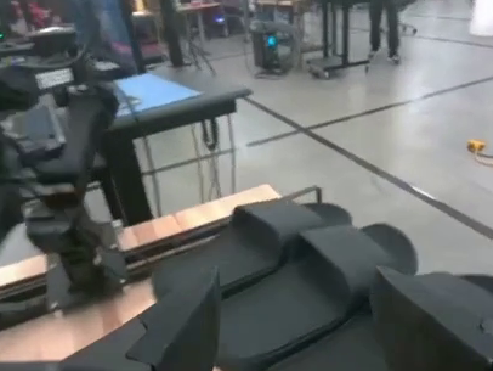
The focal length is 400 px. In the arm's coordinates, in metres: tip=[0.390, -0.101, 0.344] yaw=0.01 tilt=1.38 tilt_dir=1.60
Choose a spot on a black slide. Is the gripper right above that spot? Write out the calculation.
Black slide: pixel (305, 298)
Where the gripper would land: below the picture
Gap right in the picture: about 0.019 m
Gap up in the picture: about 0.184 m
Picture right, in the arm's axes = (cos(yaw), sin(yaw)) = (cos(0.01), sin(0.01)) = (1.000, 0.010)
Picture up, in the arm's axes = (-sin(yaw), cos(yaw)) = (-0.010, 1.000)
Move = gap right * picture right + gap up * picture up = 0.019 * (1.000, 0.010) + 0.184 * (-0.010, 1.000) = (0.017, 0.184) m
Target = tip + move = (0.390, -0.101) + (0.017, 0.184) = (0.407, 0.083) m
Length of the move = sqrt(0.017^2 + 0.184^2) = 0.185 m
Lined up (within 0.02 m)? 0.185 >= 0.02, so no
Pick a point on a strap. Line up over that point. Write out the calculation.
Strap: pixel (346, 256)
Where the gripper would land: below the picture
Gap right in the picture: about 0.057 m
Gap up in the picture: about 0.199 m
Picture right, in the arm's axes = (cos(yaw), sin(yaw)) = (cos(0.01), sin(0.01)) = (1.000, 0.010)
Picture up, in the arm's axes = (-sin(yaw), cos(yaw)) = (-0.010, 1.000)
Move = gap right * picture right + gap up * picture up = 0.057 * (1.000, 0.010) + 0.199 * (-0.010, 1.000) = (0.055, 0.200) m
Target = tip + move = (0.390, -0.101) + (0.055, 0.200) = (0.445, 0.099) m
Length of the move = sqrt(0.055^2 + 0.200^2) = 0.207 m
Lined up before moving (within 0.02 m)? 0.207 >= 0.02, so no
